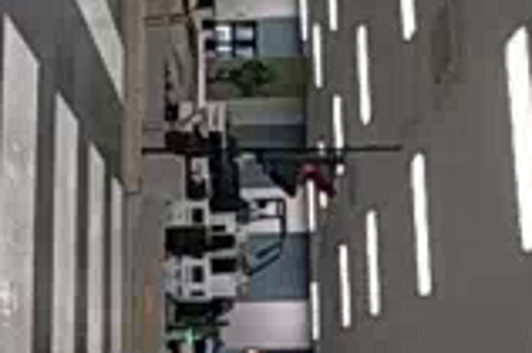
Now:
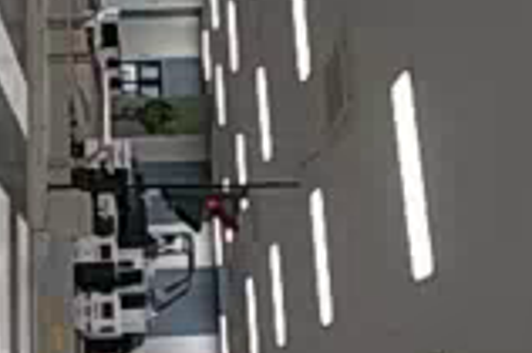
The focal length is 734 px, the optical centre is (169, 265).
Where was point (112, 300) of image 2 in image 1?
[203, 264]
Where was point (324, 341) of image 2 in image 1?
[422, 311]
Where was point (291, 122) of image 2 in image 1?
[392, 83]
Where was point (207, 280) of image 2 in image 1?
[299, 246]
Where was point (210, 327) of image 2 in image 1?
[301, 294]
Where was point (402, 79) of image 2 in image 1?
[518, 35]
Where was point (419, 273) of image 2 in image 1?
[528, 243]
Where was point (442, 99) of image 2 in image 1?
out of view
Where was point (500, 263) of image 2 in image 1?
out of view
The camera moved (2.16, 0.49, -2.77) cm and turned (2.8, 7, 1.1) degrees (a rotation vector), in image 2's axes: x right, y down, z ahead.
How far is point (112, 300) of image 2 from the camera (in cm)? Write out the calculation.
Match in image 1: (203, 264)
Lens distortion: small
Corrected for the turn = (203, 264) rotated by (-2.8, -7, -1.1) degrees = (113, 300)
Disparity in x = 113 - 112 = 1 px, too small to triangulate
Depth by eye ≈ 946.3 cm
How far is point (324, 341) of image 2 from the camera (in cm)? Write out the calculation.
Match in image 1: (422, 311)
Lens distortion: small
Corrected for the turn = (422, 311) rotated by (-2.8, -7, -1.1) degrees = (327, 341)
Disparity in x = 327 - 324 = 3 px, too small to triangulate
Depth by eye ≈ 681.2 cm
